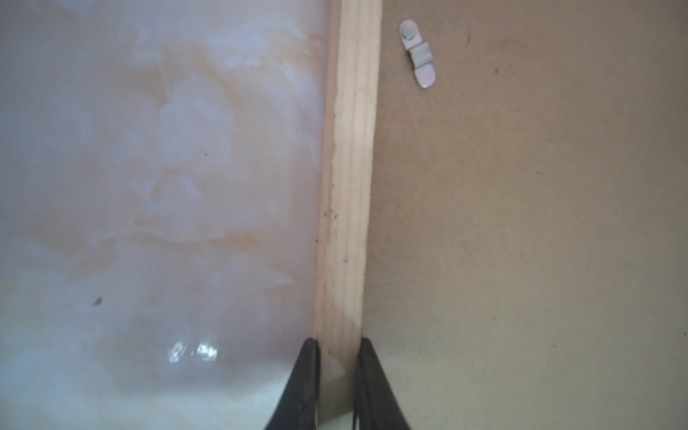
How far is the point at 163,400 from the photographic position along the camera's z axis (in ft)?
0.288

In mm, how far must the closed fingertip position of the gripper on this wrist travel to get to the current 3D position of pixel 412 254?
49

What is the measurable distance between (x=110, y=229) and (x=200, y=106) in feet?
0.156

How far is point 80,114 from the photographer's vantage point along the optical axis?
72 mm

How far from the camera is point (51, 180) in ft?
0.238

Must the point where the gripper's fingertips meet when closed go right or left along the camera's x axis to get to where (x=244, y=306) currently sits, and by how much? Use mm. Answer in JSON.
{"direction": "left", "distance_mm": 33}

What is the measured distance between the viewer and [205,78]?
0.079 m

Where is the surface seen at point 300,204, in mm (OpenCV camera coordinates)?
(-13, -4, 90)

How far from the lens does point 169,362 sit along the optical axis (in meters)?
0.087

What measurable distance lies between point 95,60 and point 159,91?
1.8 centimetres

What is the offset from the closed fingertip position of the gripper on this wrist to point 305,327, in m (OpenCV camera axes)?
(-0.011, -0.009, 0.002)

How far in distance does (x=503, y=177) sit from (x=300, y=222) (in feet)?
0.290

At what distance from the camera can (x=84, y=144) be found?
0.073 m

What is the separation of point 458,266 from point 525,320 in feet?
0.154

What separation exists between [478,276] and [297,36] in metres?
0.116

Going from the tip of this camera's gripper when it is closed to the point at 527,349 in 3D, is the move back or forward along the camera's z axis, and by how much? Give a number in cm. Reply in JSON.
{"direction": "forward", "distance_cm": 2.4}

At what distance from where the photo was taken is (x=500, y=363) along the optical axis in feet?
0.381

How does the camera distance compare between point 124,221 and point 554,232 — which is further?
point 554,232

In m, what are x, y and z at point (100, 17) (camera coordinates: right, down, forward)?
(-0.069, -0.054, 0.071)

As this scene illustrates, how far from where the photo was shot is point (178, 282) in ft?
0.277

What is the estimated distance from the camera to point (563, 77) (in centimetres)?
10.2

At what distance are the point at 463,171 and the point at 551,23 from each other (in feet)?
0.222

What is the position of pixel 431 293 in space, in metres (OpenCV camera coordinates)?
(0.042, 0.032, 0.103)

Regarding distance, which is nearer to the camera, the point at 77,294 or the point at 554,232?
the point at 77,294
